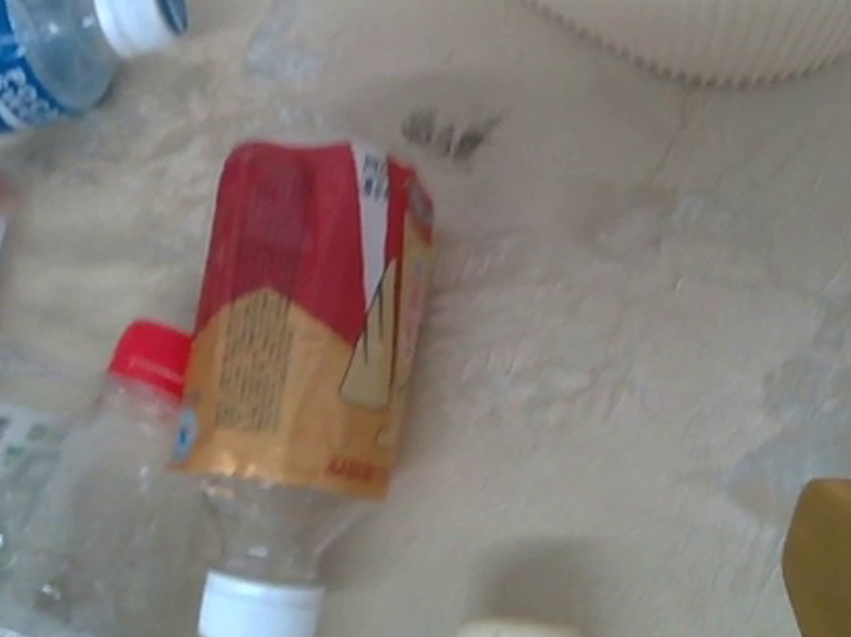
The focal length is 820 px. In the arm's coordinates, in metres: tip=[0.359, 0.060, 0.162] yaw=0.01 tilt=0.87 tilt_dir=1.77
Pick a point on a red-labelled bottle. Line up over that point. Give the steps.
Red-labelled bottle: pixel (310, 339)
Spot straight below the gripper: (505, 538)
Offset right in the image: about -0.040 m
Offset up in the image: about 0.045 m
Image right, in the arm's axes = (cos(yaw), sin(yaw)) = (cos(0.01), sin(0.01)) = (1.000, 0.010)
Image up, in the arm's axes = (-sin(yaw), cos(yaw)) = (-0.010, 1.000)
Move = offset right * image right + offset up * image up = -0.040 * (1.000, 0.010) + 0.045 * (-0.010, 1.000) = (-0.040, 0.045) m
New position = tip + move = (0.359, 0.060) + (-0.040, 0.045) = (0.319, 0.105) m
Distance to move = sqrt((-0.040)^2 + 0.045^2) = 0.060 m
Lined up before the move (within 0.02 m)? 0.060 >= 0.02, so no
